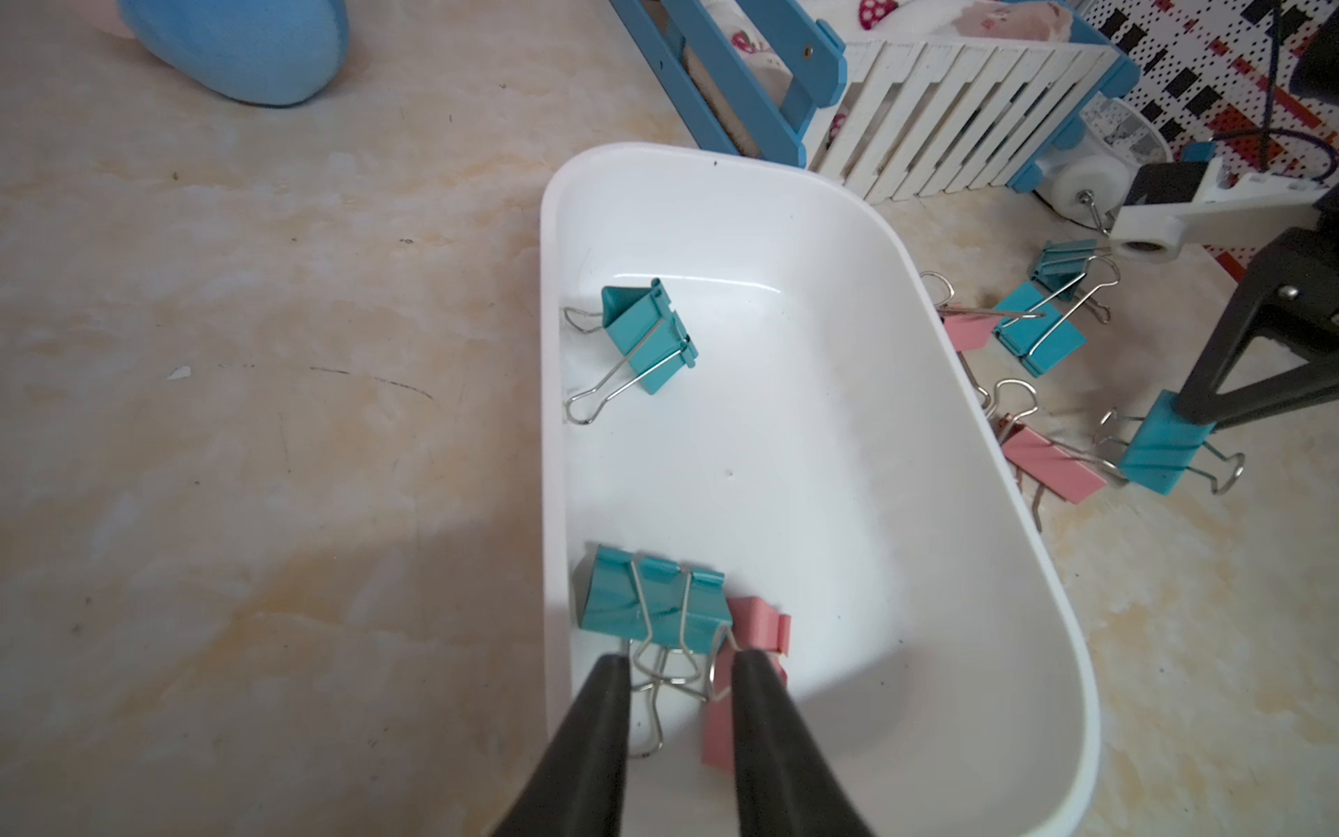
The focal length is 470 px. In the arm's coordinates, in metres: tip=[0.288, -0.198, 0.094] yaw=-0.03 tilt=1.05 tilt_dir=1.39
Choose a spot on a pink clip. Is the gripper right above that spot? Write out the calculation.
Pink clip: pixel (758, 630)
Spot straight below the gripper: (611, 698)
Error right in the picture ≈ 0.047 m
Error up in the picture ≈ 0.018 m
Picture right, in the arm's axes = (cos(yaw), sin(yaw)) = (cos(-0.03), sin(-0.03)) = (1.000, -0.030)
Picture up, in the arm's axes = (-sin(yaw), cos(yaw)) = (0.030, 1.000)
Move = error right · picture right + error up · picture up = 0.047 · (1.000, -0.030) + 0.018 · (0.030, 1.000) = (0.048, 0.017) m
New position = tip + move = (0.288, -0.198) + (0.048, 0.017) = (0.336, -0.181) m
Distance to move = √(0.048² + 0.017²) = 0.051 m
Lined up (within 0.02 m)? 0.051 ≥ 0.02, so no
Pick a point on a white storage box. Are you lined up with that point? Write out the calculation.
White storage box: pixel (834, 471)
Spot straight below the gripper: (611, 698)
Error right in the picture ≈ 0.101 m
Error up in the picture ≈ 0.089 m
Picture right, in the arm's axes = (cos(yaw), sin(yaw)) = (cos(-0.03), sin(-0.03)) = (1.000, -0.030)
Picture up, in the arm's axes = (-sin(yaw), cos(yaw)) = (0.030, 1.000)
Move = error right · picture right + error up · picture up = 0.101 · (1.000, -0.030) + 0.089 · (0.030, 1.000) = (0.104, 0.086) m
New position = tip + move = (0.288, -0.198) + (0.104, 0.086) = (0.392, -0.112) m
Distance to move = √(0.104² + 0.086²) = 0.135 m
Lined up (within 0.02 m)? 0.135 ≥ 0.02, so no
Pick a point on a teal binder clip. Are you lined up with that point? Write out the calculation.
Teal binder clip: pixel (644, 337)
Spot straight below the gripper: (611, 698)
Error right in the picture ≈ -0.001 m
Error up in the picture ≈ 0.118 m
Picture right, in the arm's axes = (cos(yaw), sin(yaw)) = (cos(-0.03), sin(-0.03)) = (1.000, -0.030)
Picture up, in the arm's axes = (-sin(yaw), cos(yaw)) = (0.030, 1.000)
Move = error right · picture right + error up · picture up = -0.001 · (1.000, -0.030) + 0.118 · (0.030, 1.000) = (0.003, 0.118) m
New position = tip + move = (0.288, -0.198) + (0.003, 0.118) = (0.291, -0.080) m
Distance to move = √(0.003² + 0.118²) = 0.118 m
Lined up (within 0.02 m)? 0.118 ≥ 0.02, so no
